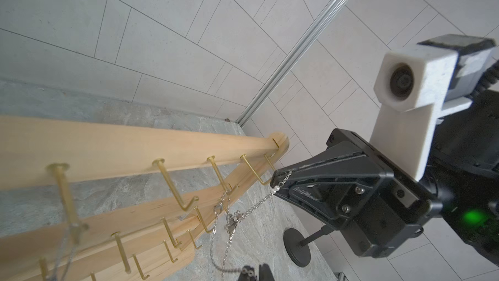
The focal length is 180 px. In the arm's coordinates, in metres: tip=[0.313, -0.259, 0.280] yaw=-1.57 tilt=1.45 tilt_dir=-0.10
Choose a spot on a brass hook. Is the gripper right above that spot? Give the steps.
Brass hook: at (158, 162)
Going straight down, the gripper lands: below the image
Gap right in the image ≈ -0.066 m
Gap up in the image ≈ 0.036 m
Image right, in the arm's axes = (cos(yaw), sin(yaw)) = (cos(-1.57), sin(-1.57)) = (0.001, -1.000)
Image up, in the arm's axes = (-sin(yaw), cos(yaw)) = (1.000, 0.001)
Move = gap right × image right + gap up × image up = -0.066 × (0.001, -1.000) + 0.036 × (1.000, 0.001) = (0.036, 0.066) m
Goal = tip + move = (0.313, -0.259) + (0.036, 0.066) = (0.349, -0.193) m
Length of the move = √(0.036² + 0.066²) = 0.075 m
Lined up (within 0.02 m)? 0.075 ≥ 0.02, so no
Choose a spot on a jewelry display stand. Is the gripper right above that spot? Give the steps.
Jewelry display stand: at (56, 159)
Going straight down, the gripper lands: below the image
Gap right in the image ≈ -0.094 m
Gap up in the image ≈ 0.009 m
Image right, in the arm's axes = (cos(yaw), sin(yaw)) = (cos(-1.57), sin(-1.57)) = (0.001, -1.000)
Image up, in the arm's axes = (-sin(yaw), cos(yaw)) = (1.000, 0.001)
Move = gap right × image right + gap up × image up = -0.094 × (0.001, -1.000) + 0.009 × (1.000, 0.001) = (0.009, 0.094) m
Goal = tip + move = (0.313, -0.259) + (0.009, 0.094) = (0.322, -0.165) m
Length of the move = √(0.009² + 0.094²) = 0.094 m
Lined up (within 0.02 m)? 0.094 ≥ 0.02, so no
